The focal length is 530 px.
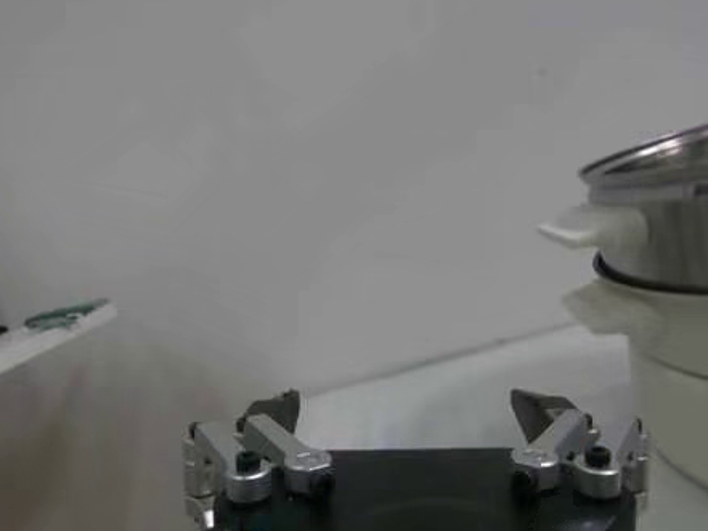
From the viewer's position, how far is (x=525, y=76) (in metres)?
0.635

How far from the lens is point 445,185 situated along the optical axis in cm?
67.0

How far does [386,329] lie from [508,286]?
17.2 centimetres

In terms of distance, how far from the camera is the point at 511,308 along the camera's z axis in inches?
27.24

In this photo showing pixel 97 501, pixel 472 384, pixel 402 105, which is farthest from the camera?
pixel 97 501

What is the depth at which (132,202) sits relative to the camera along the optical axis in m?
0.711

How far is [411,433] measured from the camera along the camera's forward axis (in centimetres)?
53.9

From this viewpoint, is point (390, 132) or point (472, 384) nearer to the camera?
point (472, 384)

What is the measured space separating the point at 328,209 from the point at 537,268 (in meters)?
0.283

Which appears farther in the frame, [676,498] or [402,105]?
[402,105]

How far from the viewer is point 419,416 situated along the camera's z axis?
56.8 cm

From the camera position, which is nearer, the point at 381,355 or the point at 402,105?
the point at 402,105

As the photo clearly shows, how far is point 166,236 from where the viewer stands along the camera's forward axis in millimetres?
715

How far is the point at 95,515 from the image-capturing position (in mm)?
803

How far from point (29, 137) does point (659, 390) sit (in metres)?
0.769

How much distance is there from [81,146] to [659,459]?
73.1cm

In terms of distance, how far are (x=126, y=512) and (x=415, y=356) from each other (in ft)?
1.637

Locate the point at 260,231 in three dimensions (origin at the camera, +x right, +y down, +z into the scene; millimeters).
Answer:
(-121, -44, 703)

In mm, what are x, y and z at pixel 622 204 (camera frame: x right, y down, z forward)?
(167, -38, 320)

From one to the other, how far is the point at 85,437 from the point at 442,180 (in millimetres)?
628

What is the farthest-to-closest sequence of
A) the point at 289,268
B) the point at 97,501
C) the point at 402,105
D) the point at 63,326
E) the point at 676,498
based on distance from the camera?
the point at 97,501 > the point at 289,268 > the point at 402,105 > the point at 63,326 > the point at 676,498

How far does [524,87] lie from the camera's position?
63.8 centimetres

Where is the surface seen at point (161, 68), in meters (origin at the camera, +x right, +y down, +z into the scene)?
(-0.241, -0.247, 0.675)
